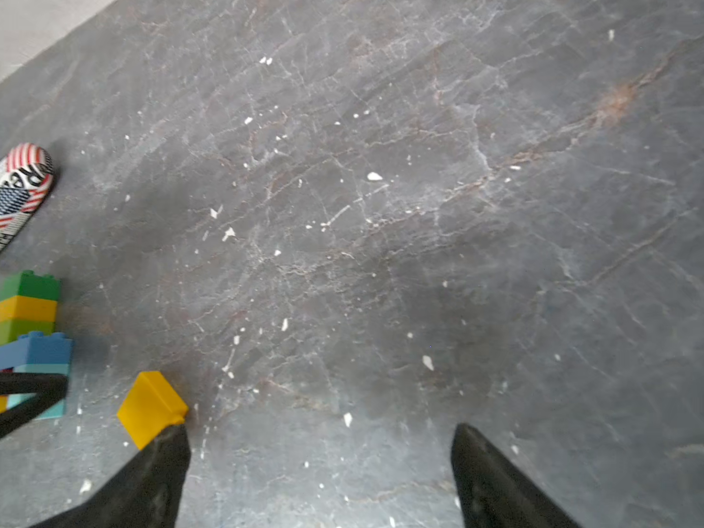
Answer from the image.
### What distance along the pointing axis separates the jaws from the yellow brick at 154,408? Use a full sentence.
Along the gripper's pointing direction, the yellow brick at 154,408 lies ahead of the fingertips by 81 mm.

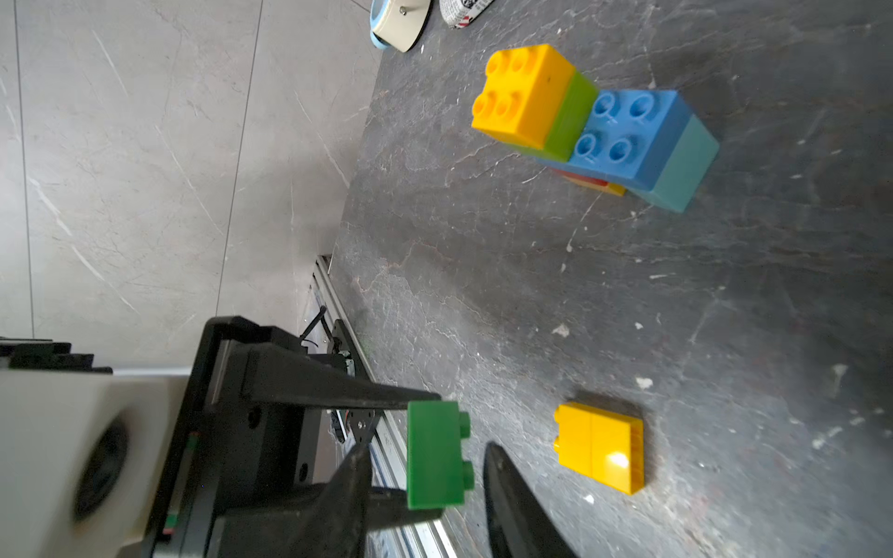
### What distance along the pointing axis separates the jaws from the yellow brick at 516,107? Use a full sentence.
Along the gripper's pointing direction, the yellow brick at 516,107 lies ahead of the fingertips by 83 mm.

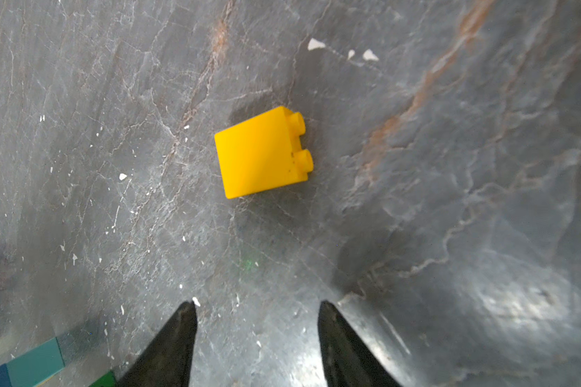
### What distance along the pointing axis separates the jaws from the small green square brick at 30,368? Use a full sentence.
Along the gripper's pointing direction, the small green square brick at 30,368 lies ahead of the fingertips by 62 mm.

